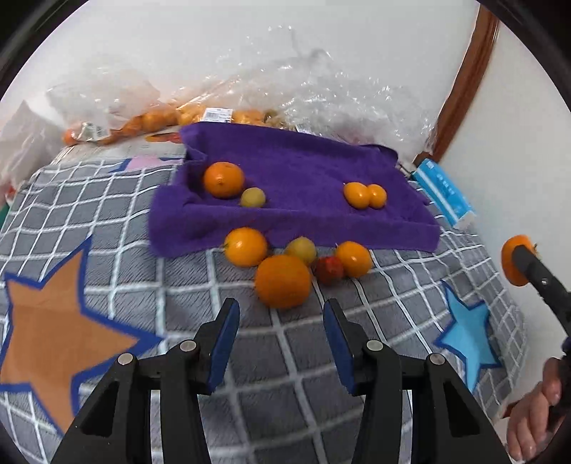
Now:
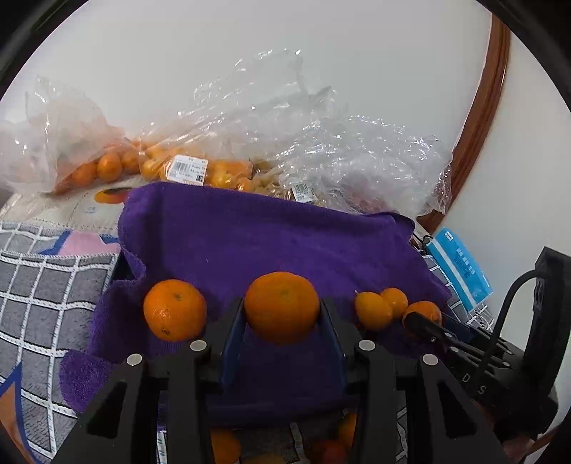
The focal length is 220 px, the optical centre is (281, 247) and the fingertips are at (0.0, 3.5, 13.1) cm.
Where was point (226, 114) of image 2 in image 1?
[242, 76]
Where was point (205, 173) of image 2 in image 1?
[230, 118]
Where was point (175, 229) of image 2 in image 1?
[216, 147]
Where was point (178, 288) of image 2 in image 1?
[227, 164]
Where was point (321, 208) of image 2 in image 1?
[317, 137]
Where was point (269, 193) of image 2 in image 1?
[280, 129]
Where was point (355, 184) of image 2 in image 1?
[343, 122]
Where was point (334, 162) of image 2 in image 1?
[327, 107]
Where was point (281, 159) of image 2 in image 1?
[286, 107]
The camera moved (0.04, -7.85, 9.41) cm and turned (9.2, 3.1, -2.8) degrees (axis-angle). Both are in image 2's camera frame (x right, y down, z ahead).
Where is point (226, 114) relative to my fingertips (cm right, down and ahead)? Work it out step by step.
Match in image 1: (242, 76)
Lens distortion: significant, but it mostly cancels in the depth
Corrected for the turn = (242, 76) rotated by (-9.2, -3.1, 2.8) degrees = (241, 124)
Disparity in x = 241 − 226 = 15 px
Pixels from centre = 241 − 281 = -40 px
Depth = (focal length × move right − pixels from centre × move ahead) / disparity = (220 × 0.04 − (-40) × 9.41) / 15 = (8.8 − (-376.4)) / 15 = 385.2 / 15 = 25.7 cm
Right of the camera ≈ -7.6 cm
Down from the camera ≈ -18.4 cm
From the fingertips = (right, down, depth) − fingertips = (-7.6, -18.4, 25.7) − (0.0, 3.5, 13.1) = (-7.6, -21.9, 12.6) cm
If I closed now, would that point be between the fingertips? no
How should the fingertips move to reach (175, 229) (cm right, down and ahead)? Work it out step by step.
Match in image 1: (216, 147)
Lens distortion: too large to triangulate
Estimated depth ≈ 18.8 cm
Right of the camera ≈ -9.9 cm
Down from the camera ≈ -1.7 cm
From the fingertips = (right, down, depth) − fingertips = (-9.9, -1.7, 18.8) − (0.0, 3.5, 13.1) = (-9.9, -5.2, 5.7) cm
If I closed now, would that point be between the fingertips? no
